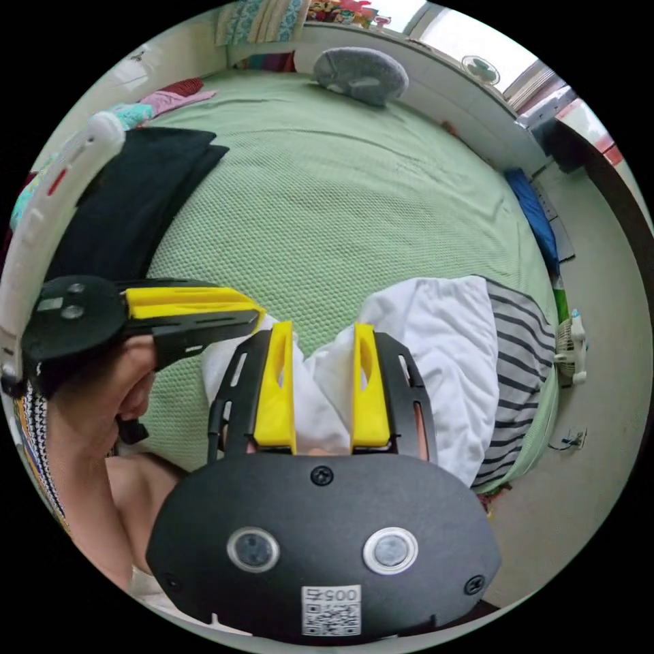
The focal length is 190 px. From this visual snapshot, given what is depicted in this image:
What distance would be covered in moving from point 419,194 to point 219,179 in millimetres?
394

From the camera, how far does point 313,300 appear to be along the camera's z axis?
0.240 m

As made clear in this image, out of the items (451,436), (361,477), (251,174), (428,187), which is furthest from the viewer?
(428,187)

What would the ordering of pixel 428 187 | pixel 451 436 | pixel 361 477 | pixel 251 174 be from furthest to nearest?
1. pixel 428 187
2. pixel 251 174
3. pixel 451 436
4. pixel 361 477

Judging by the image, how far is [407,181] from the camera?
32.6 centimetres

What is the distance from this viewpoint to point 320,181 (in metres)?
0.271

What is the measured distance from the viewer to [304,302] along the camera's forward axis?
0.238 metres

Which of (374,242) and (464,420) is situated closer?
(464,420)

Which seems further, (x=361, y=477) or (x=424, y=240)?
(x=424, y=240)

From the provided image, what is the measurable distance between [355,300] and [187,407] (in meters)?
0.264

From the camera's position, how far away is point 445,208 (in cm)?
33.5

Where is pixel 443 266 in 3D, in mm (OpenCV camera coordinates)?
(205, -114, 295)

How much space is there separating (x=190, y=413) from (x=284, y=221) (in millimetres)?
293

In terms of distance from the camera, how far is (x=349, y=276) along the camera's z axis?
25.6cm

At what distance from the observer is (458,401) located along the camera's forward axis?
18.7 centimetres

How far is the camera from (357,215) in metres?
0.278

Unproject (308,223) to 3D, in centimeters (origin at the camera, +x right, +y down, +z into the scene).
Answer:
(-3.1, -15.6, 25.6)

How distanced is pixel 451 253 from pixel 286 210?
1.014 ft

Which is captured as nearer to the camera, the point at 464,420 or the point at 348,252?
the point at 464,420

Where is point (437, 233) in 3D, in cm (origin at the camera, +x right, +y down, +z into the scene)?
(21.4, -19.0, 31.3)

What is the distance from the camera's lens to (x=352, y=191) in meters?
0.281

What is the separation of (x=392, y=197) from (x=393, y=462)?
39.9 cm

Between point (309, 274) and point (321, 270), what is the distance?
0.018 m
